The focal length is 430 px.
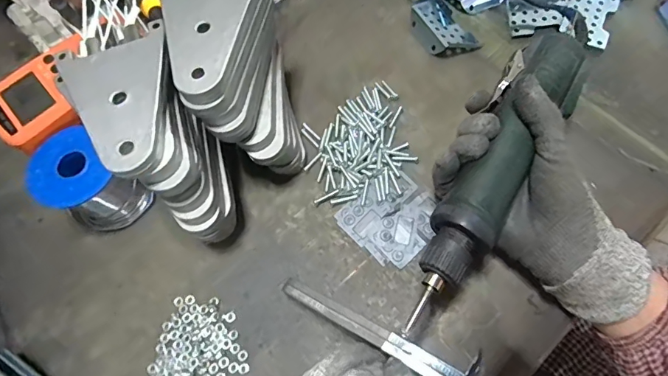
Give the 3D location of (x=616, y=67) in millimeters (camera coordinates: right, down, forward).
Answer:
(260, -111, 365)

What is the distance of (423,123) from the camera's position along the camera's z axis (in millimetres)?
370

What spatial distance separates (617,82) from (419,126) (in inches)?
7.20

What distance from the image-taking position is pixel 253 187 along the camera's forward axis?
36.7 cm

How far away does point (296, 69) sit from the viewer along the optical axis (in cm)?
40.5

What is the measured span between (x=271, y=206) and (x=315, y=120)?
0.085m

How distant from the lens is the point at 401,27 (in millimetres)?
408

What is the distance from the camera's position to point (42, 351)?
0.341 meters

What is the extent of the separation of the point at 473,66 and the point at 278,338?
28.5 cm

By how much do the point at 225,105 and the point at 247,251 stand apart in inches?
5.01

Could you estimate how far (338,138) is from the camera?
36.4 cm

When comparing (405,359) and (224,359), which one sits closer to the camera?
(405,359)

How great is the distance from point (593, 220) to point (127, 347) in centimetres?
33.6

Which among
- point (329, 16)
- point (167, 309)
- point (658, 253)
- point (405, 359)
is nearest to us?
point (405, 359)

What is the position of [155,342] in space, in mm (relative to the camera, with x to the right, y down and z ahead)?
(-127, 110, 330)

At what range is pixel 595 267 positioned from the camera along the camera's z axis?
264mm

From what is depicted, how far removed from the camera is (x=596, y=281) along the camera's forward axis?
0.266m

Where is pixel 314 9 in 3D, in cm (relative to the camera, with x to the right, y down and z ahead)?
(-1.9, -18.5, 43.0)

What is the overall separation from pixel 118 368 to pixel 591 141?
0.406 meters

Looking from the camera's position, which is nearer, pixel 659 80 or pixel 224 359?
pixel 224 359

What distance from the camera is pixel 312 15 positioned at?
0.427m

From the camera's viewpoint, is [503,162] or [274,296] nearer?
[503,162]

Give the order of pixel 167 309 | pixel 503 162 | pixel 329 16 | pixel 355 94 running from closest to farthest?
pixel 503 162 → pixel 167 309 → pixel 355 94 → pixel 329 16
